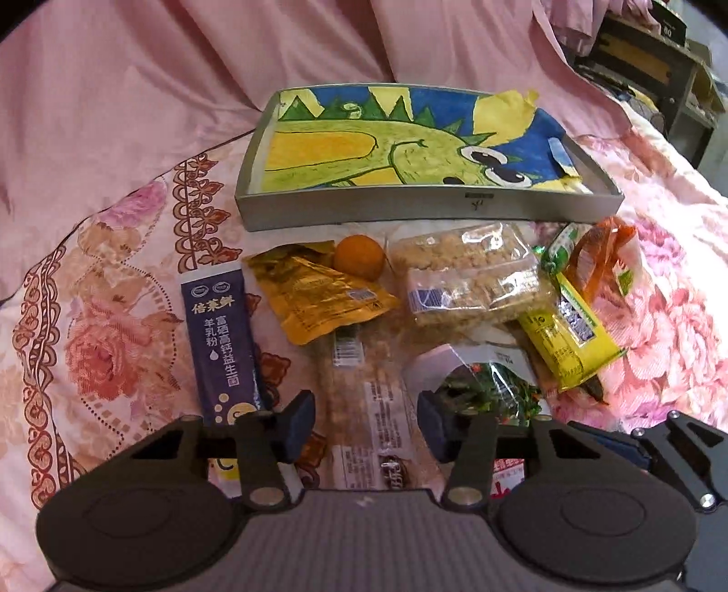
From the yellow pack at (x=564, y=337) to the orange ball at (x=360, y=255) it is 5.4 in.
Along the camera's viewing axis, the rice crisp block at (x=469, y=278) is 7.6 in out.
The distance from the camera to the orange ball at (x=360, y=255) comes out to 8.2 in.
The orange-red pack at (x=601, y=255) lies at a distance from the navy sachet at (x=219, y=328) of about 10.6 in.
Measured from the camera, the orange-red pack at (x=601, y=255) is 8.1 in away.
